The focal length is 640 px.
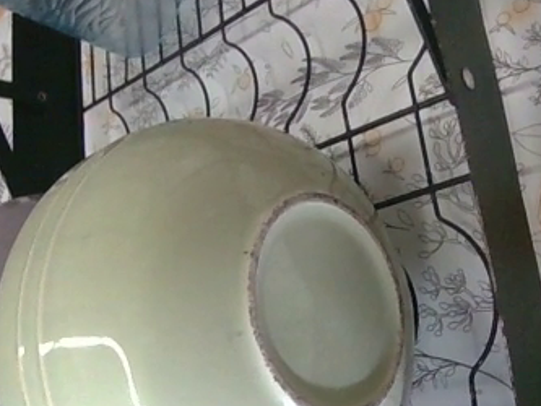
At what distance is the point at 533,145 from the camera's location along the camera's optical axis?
0.836 ft

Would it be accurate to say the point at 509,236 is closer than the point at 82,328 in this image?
No

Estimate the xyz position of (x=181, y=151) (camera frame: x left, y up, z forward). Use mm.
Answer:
(27, 16, 195)

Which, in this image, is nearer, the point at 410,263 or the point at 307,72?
the point at 410,263

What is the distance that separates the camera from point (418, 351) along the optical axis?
0.923 ft

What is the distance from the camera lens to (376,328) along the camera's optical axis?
8.14 inches

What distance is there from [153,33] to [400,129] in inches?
6.81

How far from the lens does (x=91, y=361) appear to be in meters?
0.169

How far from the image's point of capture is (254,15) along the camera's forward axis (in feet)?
1.223

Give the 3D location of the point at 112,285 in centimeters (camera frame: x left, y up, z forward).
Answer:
(4.2, -2.2, 17.2)

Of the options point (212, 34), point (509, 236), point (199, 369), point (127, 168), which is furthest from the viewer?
point (212, 34)

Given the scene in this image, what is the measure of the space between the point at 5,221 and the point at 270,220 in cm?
13.8

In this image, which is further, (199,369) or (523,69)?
(523,69)

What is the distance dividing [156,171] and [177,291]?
0.127ft

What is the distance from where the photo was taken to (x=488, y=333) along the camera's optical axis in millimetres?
260

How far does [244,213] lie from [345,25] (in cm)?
17.8

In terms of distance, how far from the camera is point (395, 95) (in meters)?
0.302

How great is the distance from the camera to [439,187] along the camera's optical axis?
282mm

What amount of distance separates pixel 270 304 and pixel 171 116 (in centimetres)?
25.7

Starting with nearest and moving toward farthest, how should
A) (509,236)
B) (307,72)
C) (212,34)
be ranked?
(509,236), (307,72), (212,34)

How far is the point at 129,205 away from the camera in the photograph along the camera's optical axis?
18.2 centimetres

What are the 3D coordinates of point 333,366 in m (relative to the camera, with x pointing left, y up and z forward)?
(-0.019, -0.049, 0.191)

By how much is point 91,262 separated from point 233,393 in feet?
0.171
